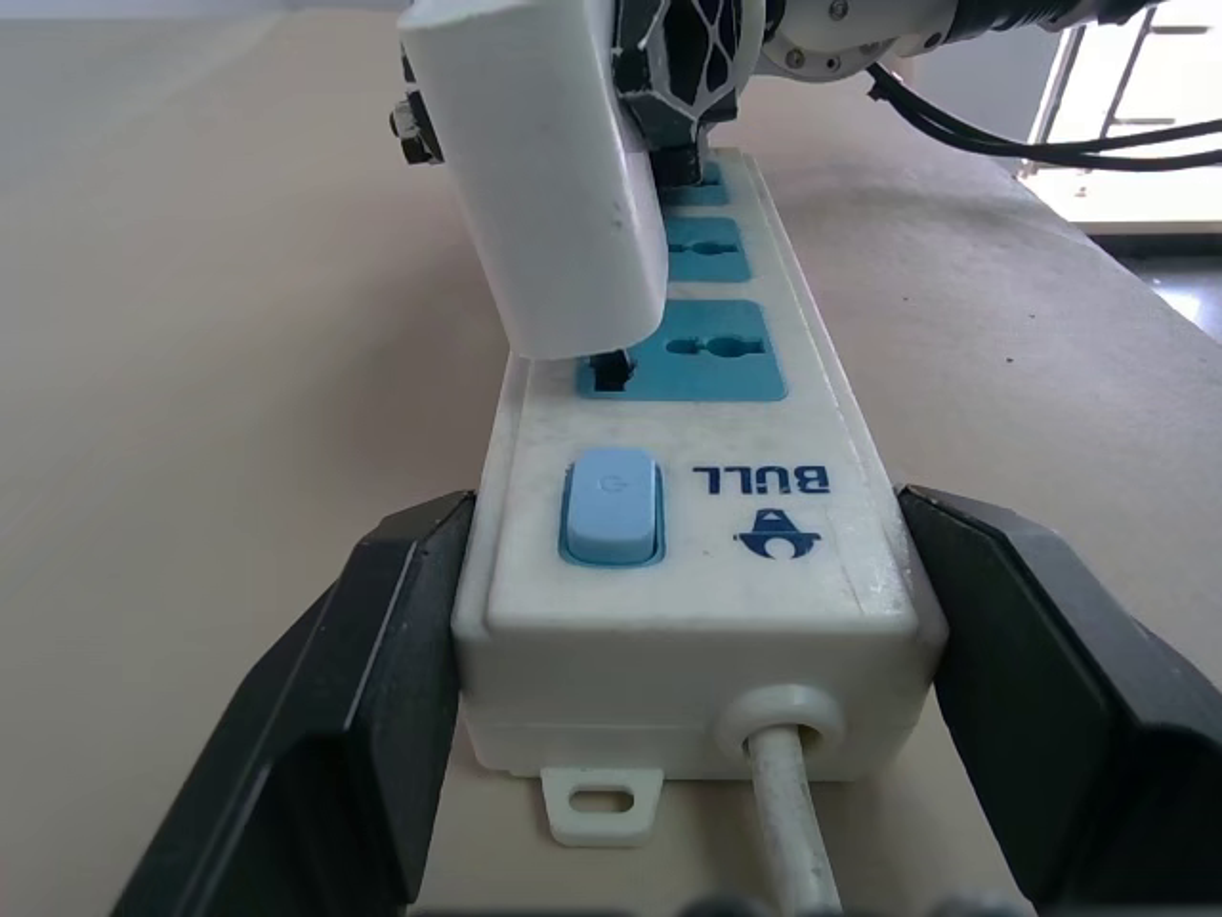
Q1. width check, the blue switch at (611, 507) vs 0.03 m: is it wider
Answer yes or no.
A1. No.

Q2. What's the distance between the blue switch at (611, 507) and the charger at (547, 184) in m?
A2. 0.041 m.

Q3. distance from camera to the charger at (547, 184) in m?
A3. 0.092 m.

